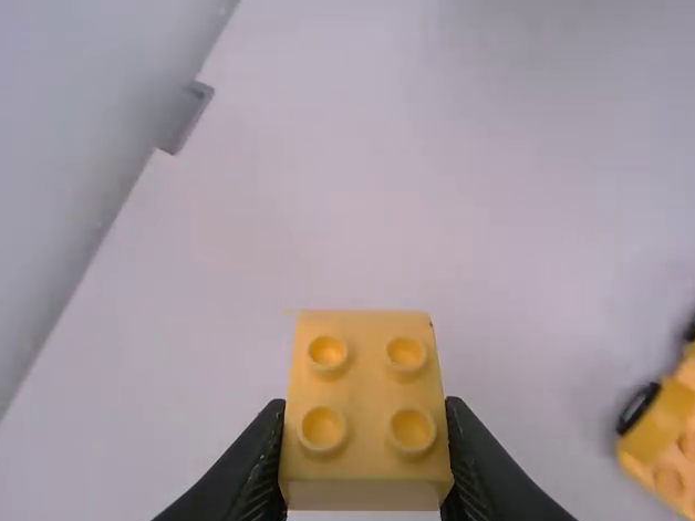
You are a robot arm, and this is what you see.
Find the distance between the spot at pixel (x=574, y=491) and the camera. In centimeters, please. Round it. Roughly 19 cm.
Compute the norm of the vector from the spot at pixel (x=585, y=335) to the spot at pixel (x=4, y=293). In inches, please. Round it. Somewhere around 17 in.
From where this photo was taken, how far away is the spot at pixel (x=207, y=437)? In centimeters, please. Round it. Its depth is about 27 cm.
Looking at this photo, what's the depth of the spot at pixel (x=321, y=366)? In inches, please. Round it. Approximately 4 in.
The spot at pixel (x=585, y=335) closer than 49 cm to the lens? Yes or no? yes
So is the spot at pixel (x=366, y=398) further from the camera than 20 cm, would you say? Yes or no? no
